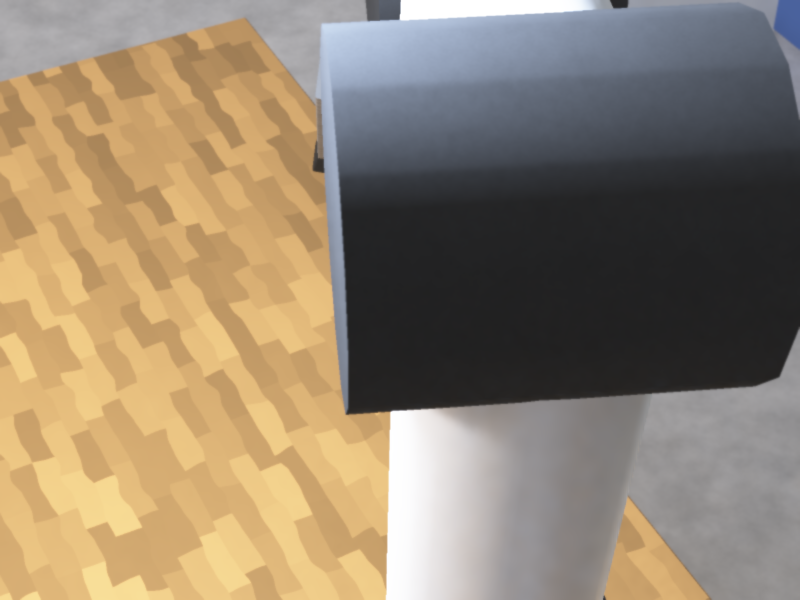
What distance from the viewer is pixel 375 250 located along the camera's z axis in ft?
1.267

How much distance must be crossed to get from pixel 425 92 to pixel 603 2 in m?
0.176

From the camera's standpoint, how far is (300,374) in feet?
3.514

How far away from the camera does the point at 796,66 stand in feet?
9.385

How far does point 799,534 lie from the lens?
2.079 meters

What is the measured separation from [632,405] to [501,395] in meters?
0.061

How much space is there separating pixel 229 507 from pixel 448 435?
53.7 cm

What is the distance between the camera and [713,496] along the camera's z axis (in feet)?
6.976

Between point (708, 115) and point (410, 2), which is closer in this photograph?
point (708, 115)

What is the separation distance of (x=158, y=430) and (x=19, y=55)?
1986mm

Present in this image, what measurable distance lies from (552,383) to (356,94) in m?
0.089

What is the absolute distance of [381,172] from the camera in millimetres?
385

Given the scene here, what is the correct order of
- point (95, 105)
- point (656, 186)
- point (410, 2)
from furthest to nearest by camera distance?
point (95, 105) > point (410, 2) > point (656, 186)

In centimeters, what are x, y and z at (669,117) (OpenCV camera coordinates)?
(6.5, -4.4, 39.4)

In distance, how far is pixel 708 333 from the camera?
15.90 inches

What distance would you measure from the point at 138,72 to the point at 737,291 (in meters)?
0.992

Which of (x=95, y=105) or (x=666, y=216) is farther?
(x=95, y=105)

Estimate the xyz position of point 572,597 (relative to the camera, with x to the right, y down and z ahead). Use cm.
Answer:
(5.7, 9.8, 54.3)

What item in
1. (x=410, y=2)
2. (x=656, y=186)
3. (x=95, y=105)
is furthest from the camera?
(x=95, y=105)

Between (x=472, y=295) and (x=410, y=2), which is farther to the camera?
(x=410, y=2)

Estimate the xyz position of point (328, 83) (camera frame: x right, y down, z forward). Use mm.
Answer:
(-18, -54, 409)

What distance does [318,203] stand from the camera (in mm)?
1203

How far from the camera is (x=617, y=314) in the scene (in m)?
0.399
